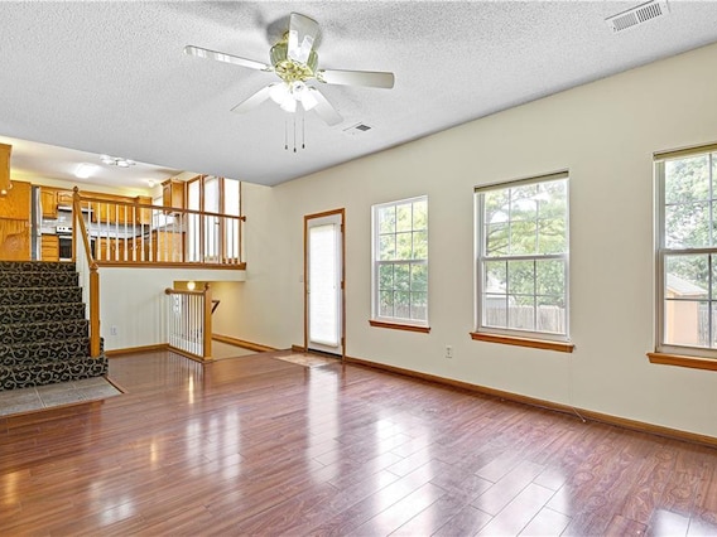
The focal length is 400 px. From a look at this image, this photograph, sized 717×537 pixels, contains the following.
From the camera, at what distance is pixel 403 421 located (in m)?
3.27

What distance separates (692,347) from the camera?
2.82 m

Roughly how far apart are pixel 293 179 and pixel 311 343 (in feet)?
8.72

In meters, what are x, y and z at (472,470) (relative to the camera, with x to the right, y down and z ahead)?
(0.70, 1.24, 2.43)

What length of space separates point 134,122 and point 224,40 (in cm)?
198

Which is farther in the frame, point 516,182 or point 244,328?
point 244,328

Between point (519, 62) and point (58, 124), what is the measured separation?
437 cm

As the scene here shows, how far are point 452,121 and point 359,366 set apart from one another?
3208 millimetres

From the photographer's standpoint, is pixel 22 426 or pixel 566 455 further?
pixel 22 426

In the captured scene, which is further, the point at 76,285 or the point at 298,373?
the point at 76,285

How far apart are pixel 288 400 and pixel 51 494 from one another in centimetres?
192

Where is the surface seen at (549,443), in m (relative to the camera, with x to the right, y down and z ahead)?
(1.37, 1.25, 2.82)

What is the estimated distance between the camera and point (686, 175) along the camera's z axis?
289cm

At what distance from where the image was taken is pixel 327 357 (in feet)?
19.1

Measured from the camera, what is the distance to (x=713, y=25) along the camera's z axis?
2.49 metres

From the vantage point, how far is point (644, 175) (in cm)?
299

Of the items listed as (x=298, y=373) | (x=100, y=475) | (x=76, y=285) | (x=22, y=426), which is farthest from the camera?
(x=76, y=285)

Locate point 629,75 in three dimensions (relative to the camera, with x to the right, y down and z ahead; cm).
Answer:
(211, -151, 306)

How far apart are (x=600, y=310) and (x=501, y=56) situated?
213 centimetres

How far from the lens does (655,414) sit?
2919 millimetres

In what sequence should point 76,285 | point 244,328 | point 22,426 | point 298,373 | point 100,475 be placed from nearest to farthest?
1. point 100,475
2. point 22,426
3. point 298,373
4. point 76,285
5. point 244,328

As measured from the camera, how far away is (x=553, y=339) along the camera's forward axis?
3516mm

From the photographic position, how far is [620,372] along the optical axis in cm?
310
